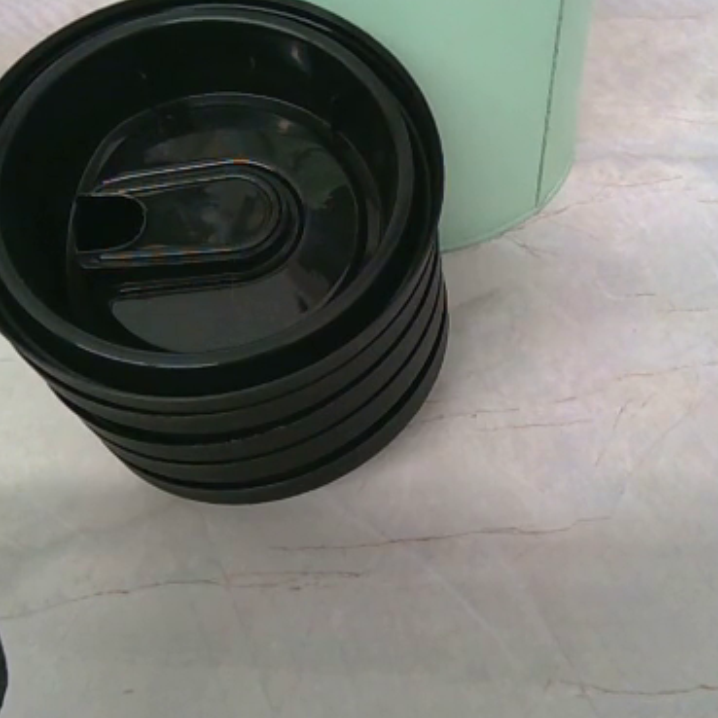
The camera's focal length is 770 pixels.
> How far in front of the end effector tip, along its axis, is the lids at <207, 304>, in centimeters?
7.4 cm
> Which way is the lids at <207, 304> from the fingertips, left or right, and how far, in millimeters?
33 mm left
